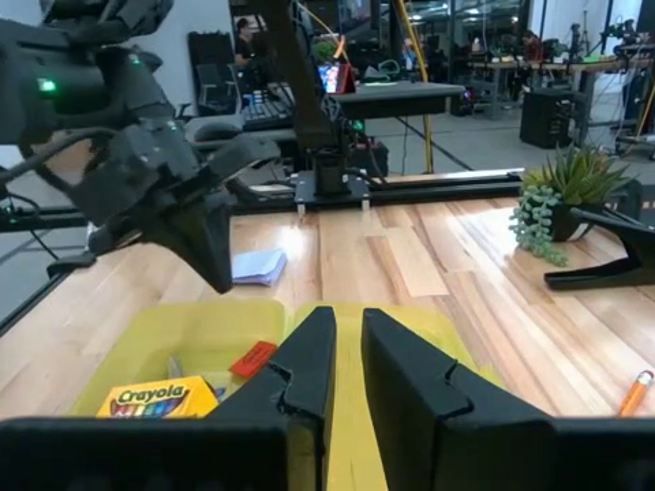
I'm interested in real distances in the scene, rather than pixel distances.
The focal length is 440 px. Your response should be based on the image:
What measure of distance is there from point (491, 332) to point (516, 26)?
523.5 centimetres

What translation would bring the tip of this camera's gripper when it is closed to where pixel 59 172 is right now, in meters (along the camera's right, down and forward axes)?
(-0.195, -0.070, 0.192)

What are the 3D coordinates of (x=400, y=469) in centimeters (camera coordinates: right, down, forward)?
(1.3, 3.9, 7.6)

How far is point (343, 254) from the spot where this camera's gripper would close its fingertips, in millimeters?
477

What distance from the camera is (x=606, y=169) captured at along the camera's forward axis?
544mm

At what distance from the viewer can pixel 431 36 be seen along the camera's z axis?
4.788 metres

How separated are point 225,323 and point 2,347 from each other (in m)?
0.206

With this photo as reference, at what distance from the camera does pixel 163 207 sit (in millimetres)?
340

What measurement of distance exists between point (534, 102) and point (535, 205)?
4.373 m

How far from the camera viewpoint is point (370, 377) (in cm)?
9.4

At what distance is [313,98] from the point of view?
0.640m

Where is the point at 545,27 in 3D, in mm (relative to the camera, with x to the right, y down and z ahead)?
(2223, -2227, 4578)

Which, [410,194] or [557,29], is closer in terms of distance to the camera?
[410,194]

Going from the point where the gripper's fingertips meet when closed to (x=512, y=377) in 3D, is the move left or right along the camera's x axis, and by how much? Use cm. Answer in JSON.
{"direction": "right", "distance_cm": 14.8}

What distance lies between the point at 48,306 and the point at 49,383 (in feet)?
0.534

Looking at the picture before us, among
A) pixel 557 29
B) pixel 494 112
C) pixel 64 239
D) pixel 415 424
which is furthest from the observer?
pixel 494 112

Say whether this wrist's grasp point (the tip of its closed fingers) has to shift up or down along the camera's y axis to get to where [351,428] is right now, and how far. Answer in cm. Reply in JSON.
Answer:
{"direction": "down", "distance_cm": 11.2}

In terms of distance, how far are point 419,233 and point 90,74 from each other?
468 mm

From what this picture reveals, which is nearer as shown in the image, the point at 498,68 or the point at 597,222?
the point at 597,222

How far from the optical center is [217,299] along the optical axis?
0.486 metres

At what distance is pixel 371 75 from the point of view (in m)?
1.504

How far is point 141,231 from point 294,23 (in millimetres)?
367

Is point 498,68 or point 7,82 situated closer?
point 7,82

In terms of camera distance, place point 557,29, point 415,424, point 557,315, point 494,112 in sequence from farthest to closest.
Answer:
point 494,112 > point 557,29 > point 557,315 > point 415,424

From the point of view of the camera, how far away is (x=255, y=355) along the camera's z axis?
37.5 centimetres

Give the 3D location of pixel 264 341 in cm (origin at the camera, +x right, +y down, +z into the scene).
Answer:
(-5.7, 8.6, 39.3)

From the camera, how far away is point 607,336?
429 mm
